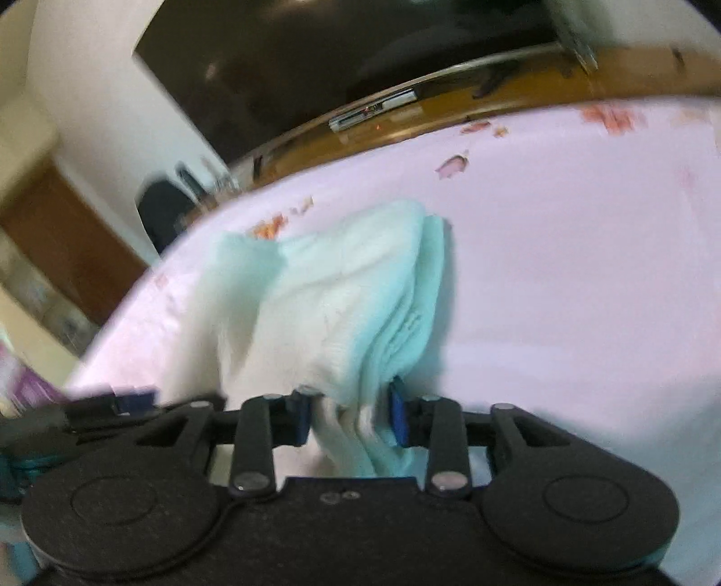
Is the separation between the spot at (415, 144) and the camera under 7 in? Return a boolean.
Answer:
false
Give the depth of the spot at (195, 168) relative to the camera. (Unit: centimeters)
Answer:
165.5 cm
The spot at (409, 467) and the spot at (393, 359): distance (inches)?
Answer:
1.9 in
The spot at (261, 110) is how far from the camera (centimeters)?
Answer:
89.1 cm
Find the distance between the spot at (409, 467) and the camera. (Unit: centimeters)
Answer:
12.3 cm
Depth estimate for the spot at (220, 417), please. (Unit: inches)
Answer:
3.5 in
